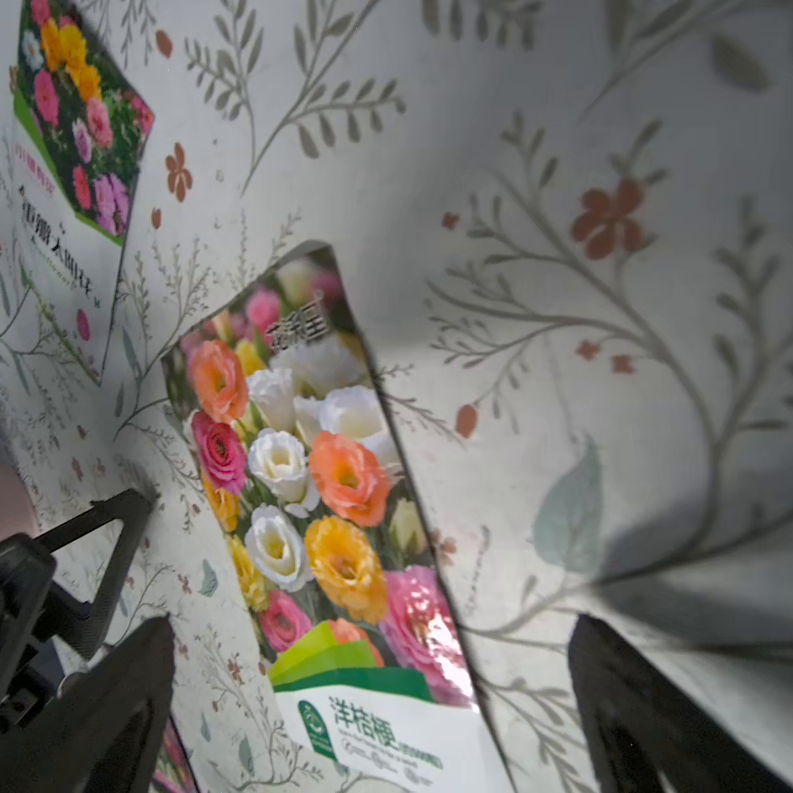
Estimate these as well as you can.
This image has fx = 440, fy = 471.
Question: Report the horizontal and vertical correction that brings the gripper in line with the hollyhock packet near 277,411.
A: 1.4 in to the left, then 0.5 in up
B: 1.4 in to the right, then 0.5 in up
Answer: A

Question: Along the gripper's pointing direction, would the hollyhock packet near 277,411 lie beyond a 4.6 in advance?
A: Yes
B: No
Answer: B

